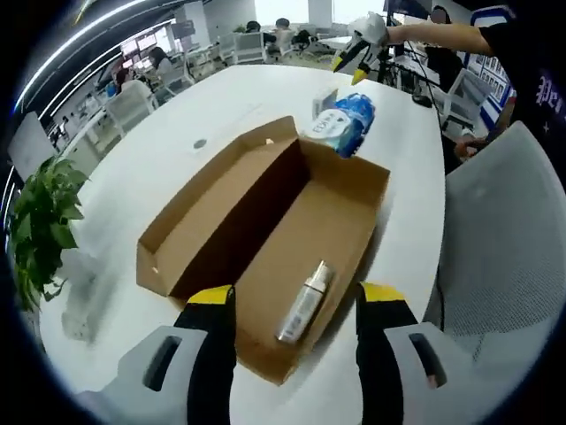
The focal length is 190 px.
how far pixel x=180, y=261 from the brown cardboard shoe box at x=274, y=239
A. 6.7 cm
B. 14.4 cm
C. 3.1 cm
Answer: B
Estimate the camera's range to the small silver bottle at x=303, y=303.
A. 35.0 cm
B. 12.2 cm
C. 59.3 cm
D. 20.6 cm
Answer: D
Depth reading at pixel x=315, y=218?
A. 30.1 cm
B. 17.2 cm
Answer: A
